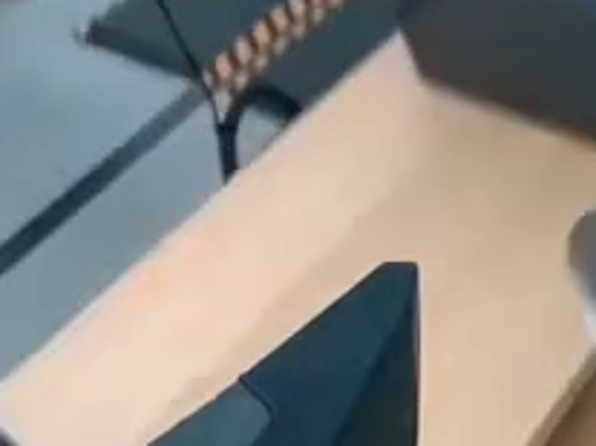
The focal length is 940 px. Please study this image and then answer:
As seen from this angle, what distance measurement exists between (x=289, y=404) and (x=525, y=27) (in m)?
0.355

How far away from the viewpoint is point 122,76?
2.616m

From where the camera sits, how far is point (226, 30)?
2566mm

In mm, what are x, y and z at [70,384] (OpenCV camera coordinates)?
(-92, 66, 417)

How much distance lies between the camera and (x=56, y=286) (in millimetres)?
2104

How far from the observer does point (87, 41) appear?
9.200 ft

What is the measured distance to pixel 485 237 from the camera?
0.410 metres

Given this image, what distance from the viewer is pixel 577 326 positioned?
0.364 m

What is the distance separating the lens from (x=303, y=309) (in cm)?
41.1

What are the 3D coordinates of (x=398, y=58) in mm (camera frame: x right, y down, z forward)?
(57, -92, 517)

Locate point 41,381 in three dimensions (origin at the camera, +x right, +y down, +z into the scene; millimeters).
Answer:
(-105, 65, 422)

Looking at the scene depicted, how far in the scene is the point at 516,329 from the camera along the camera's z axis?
372 millimetres

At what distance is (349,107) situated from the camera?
1.638 feet

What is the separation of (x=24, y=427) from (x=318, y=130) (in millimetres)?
196

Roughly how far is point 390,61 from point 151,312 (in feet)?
0.633

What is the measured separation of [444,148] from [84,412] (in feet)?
0.659
